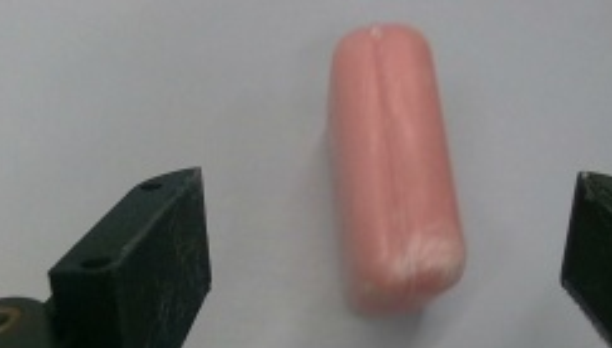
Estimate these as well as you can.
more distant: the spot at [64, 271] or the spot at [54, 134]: The spot at [54, 134].
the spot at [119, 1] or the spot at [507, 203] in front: The spot at [507, 203].
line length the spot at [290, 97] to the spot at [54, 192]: 89 mm.
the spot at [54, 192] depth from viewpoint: 196 mm.
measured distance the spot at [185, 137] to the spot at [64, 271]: 131 mm.
